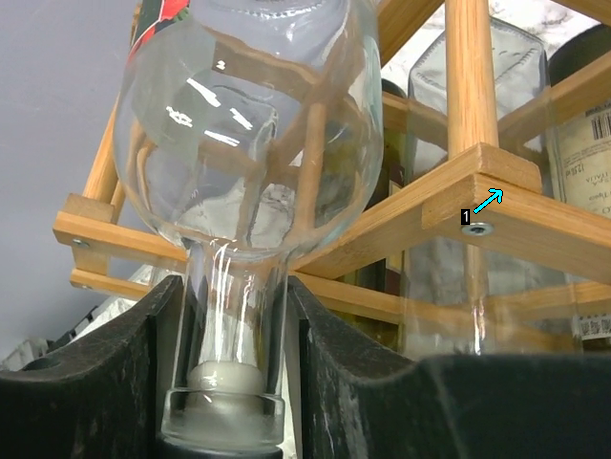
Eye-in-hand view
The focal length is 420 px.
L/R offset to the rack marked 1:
Right by 2.6 inches.
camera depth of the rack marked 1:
3.9 inches.
